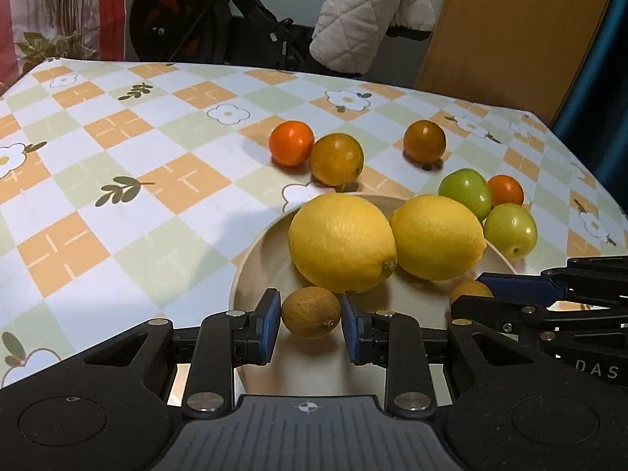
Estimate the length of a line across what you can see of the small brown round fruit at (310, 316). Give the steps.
True size ≈ 2.3 cm
Endpoints: (310, 286), (310, 339)
Size in the image = 339 - 286 = 53 px
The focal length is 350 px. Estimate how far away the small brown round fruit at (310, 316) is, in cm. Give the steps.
Distance from the camera = focal length * true size / size in the image = 350 * 2.3 / 53 = 15.2 cm
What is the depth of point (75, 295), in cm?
17.5
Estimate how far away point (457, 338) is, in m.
0.085
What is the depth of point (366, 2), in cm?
68.7
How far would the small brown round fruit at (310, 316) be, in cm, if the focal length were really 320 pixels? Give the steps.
Distance from the camera = focal length * true size / size in the image = 320 * 2.3 / 53 = 13.9 cm
